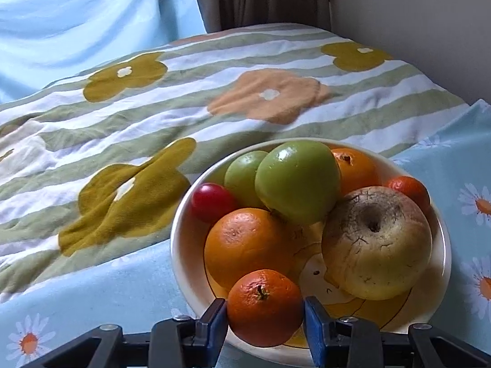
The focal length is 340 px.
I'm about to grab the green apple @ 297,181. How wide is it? 2.0 inches.
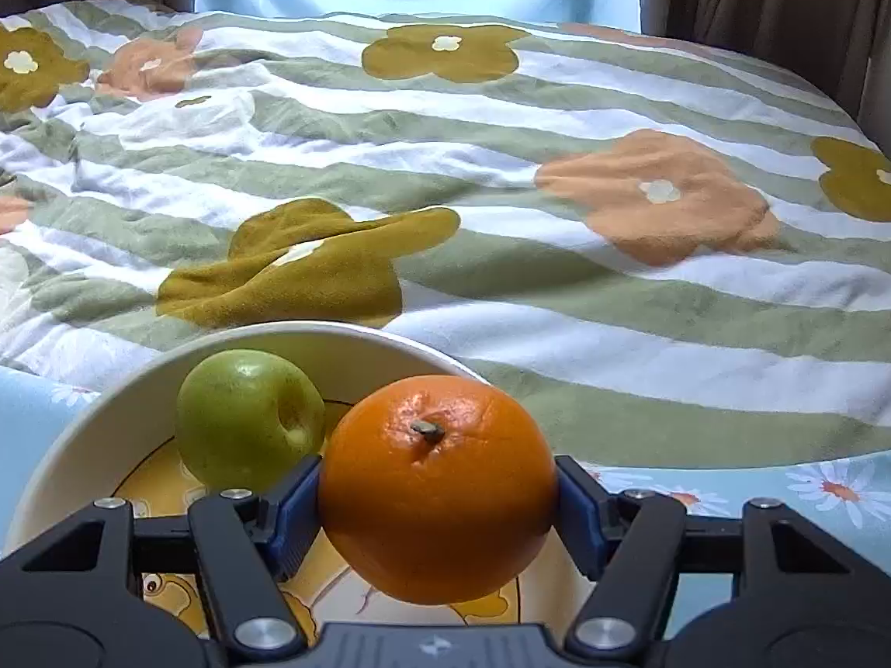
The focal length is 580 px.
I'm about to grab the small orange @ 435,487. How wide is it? 2.0 inches.
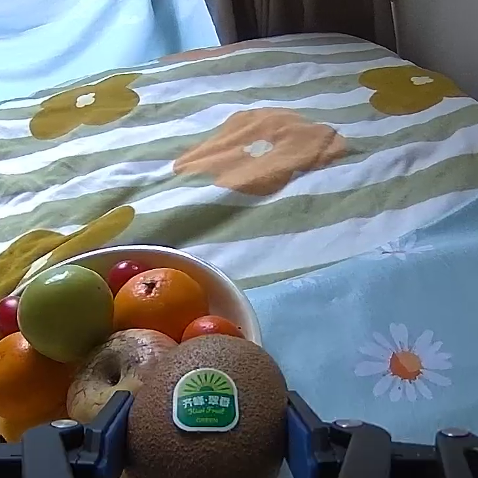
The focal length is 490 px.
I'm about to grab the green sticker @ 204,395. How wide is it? 0.6 inches.
